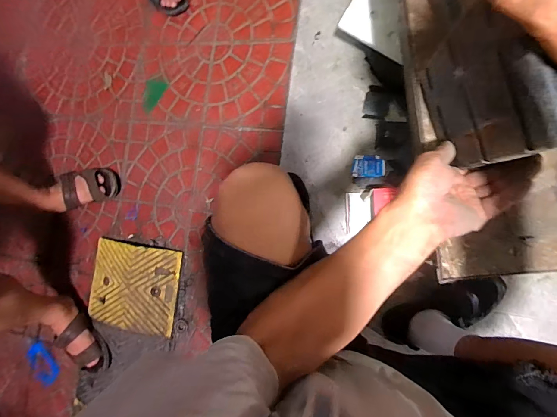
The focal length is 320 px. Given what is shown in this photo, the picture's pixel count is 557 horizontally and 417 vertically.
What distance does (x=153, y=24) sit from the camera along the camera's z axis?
1.012m

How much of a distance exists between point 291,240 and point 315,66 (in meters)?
0.660

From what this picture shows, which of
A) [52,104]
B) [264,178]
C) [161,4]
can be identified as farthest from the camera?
[52,104]

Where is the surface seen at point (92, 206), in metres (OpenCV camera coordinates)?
(-0.602, -0.005, 1.035)

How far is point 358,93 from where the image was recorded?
84.0 cm

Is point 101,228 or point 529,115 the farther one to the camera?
point 101,228

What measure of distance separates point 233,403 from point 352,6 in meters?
0.812

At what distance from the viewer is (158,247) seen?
3.124 feet

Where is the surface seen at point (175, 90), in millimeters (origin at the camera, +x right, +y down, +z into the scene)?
(-317, -362, 981)

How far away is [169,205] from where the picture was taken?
96.1 centimetres

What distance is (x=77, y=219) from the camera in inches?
40.69

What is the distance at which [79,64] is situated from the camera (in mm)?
1082

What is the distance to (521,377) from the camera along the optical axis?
1.364 ft

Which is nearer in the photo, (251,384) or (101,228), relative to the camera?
(251,384)

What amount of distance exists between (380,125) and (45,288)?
114.2 centimetres

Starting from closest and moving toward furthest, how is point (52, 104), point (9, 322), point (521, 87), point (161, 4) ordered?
point (521, 87) → point (9, 322) → point (161, 4) → point (52, 104)

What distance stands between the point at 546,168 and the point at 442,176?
0.622ft

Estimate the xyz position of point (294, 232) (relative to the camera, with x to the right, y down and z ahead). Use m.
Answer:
(0.018, 0.028, 0.364)

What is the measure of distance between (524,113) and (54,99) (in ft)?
4.225

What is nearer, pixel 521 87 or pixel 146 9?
pixel 521 87

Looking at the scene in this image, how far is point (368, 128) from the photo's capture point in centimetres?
83.1

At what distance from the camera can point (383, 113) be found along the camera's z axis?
0.817 metres

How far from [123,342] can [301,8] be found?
107.7cm
